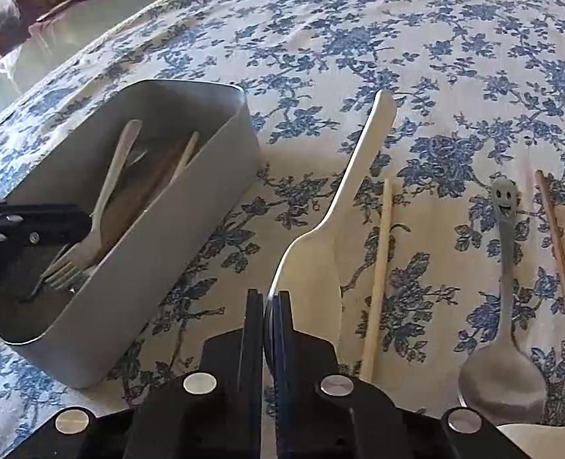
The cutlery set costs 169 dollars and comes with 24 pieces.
> Which one's nearer, the brown chopstick @ (x=564, y=274) or the blue floral tablecloth @ (x=468, y=54)?
The brown chopstick.
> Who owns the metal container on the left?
The photo can't tell me who owns it.
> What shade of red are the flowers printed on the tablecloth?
They're blue, not red.
> Is point (x=63, y=372) farther from the camera than the grey metal tray @ (x=204, y=180)?
No.
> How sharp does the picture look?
It looks a little soft and grainy, but the main objects are still easy to make out.
> How far off is the smiley metal spoon @ (x=505, y=287) from the grey metal tray @ (x=204, y=180) (metres)?
0.172 meters.
> Let me check the distance from point (x=450, y=126) to point (x=63, y=372). (in metres)
0.293 meters.
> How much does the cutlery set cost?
The cutlery set costs 169 dollars.
